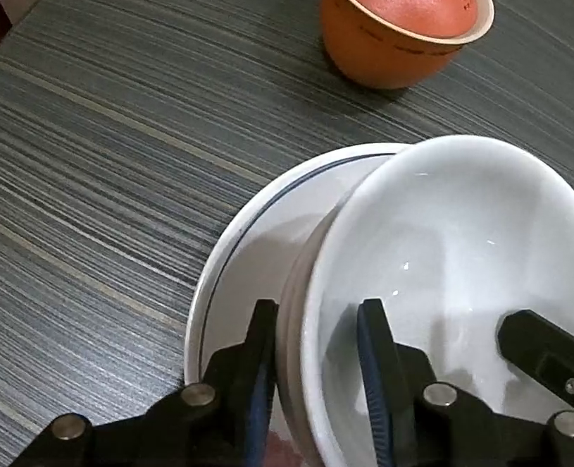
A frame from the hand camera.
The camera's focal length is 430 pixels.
How far off is the point at x=320, y=267 from whoever took this picture, in centimeters? Answer: 9.0 centimeters.
Depth of the point at x=522, y=197 from the viewer, in centimeters? Answer: 12.6 centimeters.
Check whether the distance from the camera to the point at x=88, y=37 exceeds 46 centimeters. Reply YES or NO. Answer: NO.
Check whether the distance from the camera to the point at x=5, y=253 exceeds 12 centimeters. Reply YES or NO. Answer: YES.
Do you think the point at x=70, y=389 or the point at x=437, y=390 is closer to the camera? Answer: The point at x=437, y=390.
